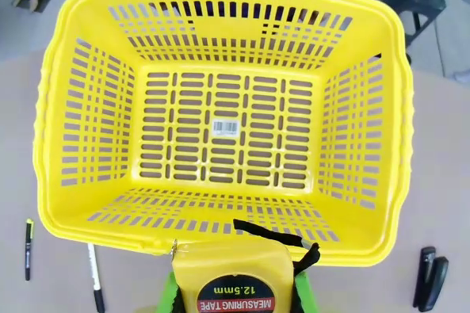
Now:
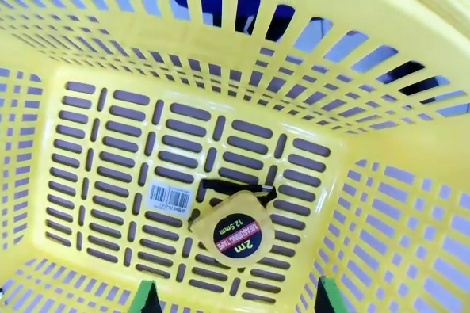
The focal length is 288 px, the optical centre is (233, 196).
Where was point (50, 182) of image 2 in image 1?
[143, 136]
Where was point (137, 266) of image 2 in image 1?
[210, 178]
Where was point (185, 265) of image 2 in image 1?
[242, 170]
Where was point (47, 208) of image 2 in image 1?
[142, 154]
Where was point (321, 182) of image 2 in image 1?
[311, 102]
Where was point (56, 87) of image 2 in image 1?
[142, 77]
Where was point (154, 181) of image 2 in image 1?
[214, 119]
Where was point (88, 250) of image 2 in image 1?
[174, 175]
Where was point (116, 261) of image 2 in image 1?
[195, 178]
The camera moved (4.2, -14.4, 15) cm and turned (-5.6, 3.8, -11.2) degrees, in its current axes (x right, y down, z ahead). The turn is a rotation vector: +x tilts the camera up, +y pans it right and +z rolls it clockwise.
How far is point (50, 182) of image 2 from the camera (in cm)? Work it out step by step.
Same point in image 1: (143, 136)
Lens distortion: too large to triangulate
Depth ≈ 24.3 cm
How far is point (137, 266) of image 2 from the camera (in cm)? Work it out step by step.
Same point in image 1: (210, 178)
Lens distortion: too large to triangulate
Depth ≈ 26.5 cm
